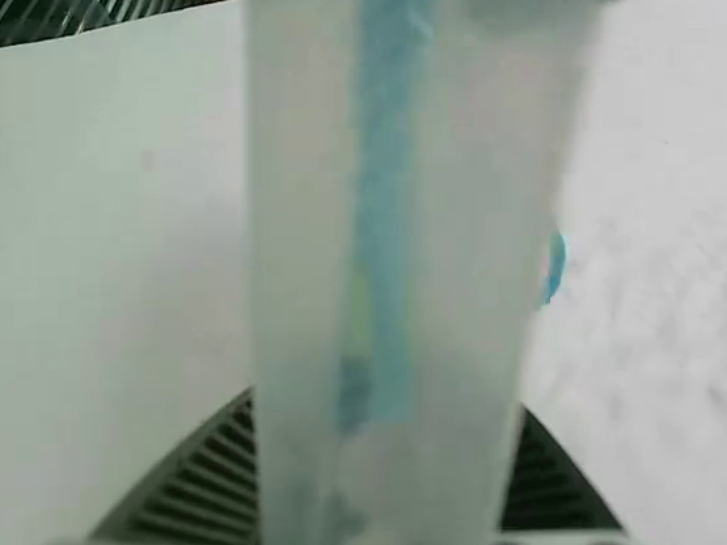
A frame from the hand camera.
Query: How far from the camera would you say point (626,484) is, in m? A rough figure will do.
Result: About 0.21 m
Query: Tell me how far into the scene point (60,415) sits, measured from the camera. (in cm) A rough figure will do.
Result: About 30 cm
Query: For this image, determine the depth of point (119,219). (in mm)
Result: About 389 mm
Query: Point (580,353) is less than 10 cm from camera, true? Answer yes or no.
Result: No
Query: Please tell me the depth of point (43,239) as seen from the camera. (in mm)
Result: About 394 mm
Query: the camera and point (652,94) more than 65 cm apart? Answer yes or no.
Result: No
